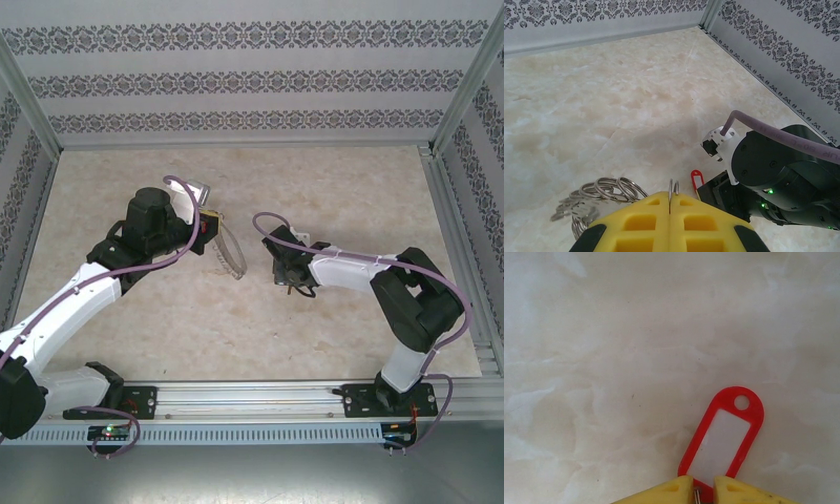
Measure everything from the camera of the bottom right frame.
is the red key tag @ column 721, row 439 thinner than 2 inches across
(yes/no)
Answer:
yes
How long is the red key tag @ column 721, row 439?
Answer:
approximately 1.7 inches
